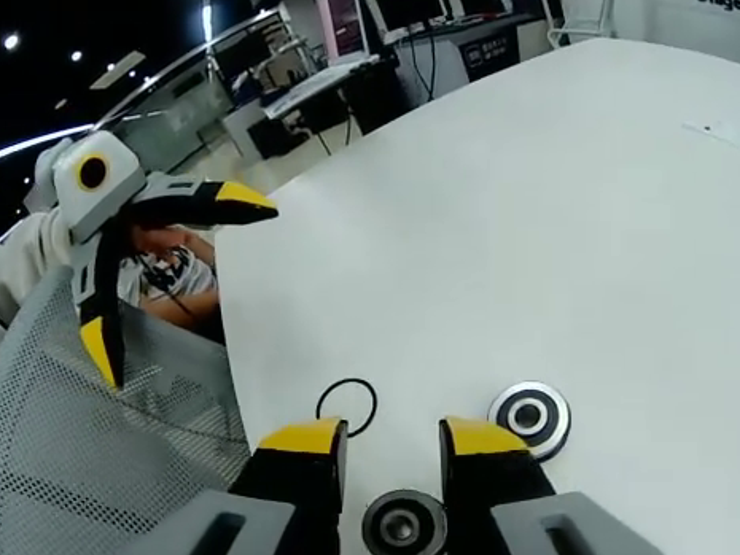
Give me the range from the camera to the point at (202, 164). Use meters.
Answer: 4.803
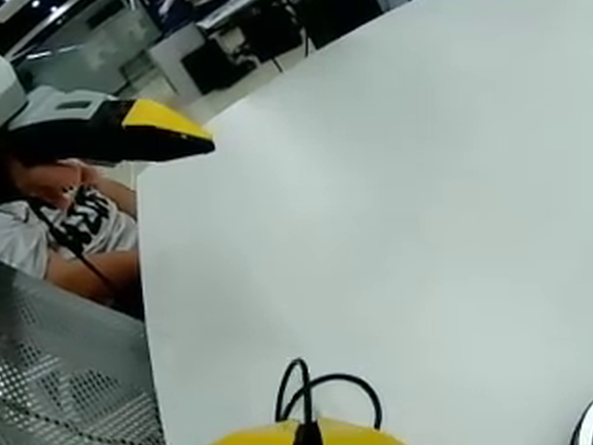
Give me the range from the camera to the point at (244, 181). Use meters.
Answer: 0.331
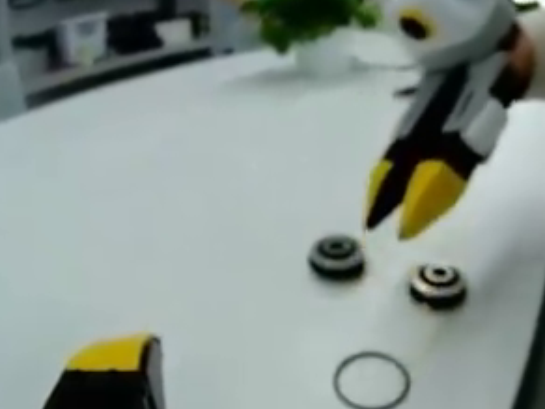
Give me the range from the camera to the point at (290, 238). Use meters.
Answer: 0.358
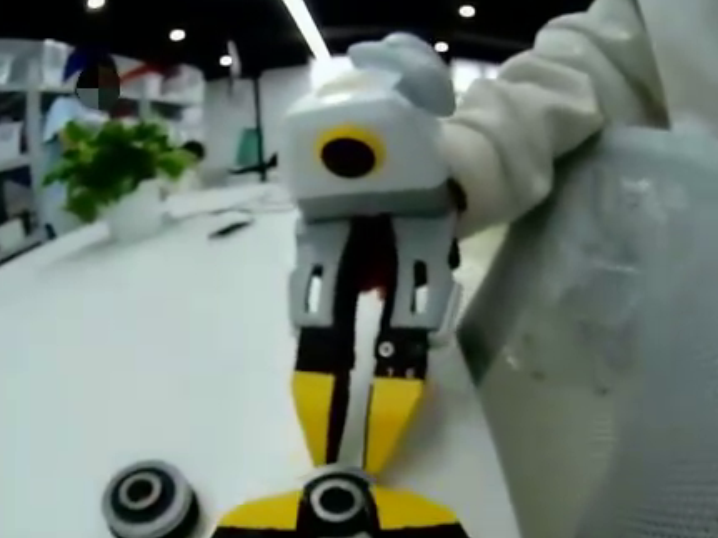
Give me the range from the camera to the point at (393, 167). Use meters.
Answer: 0.147
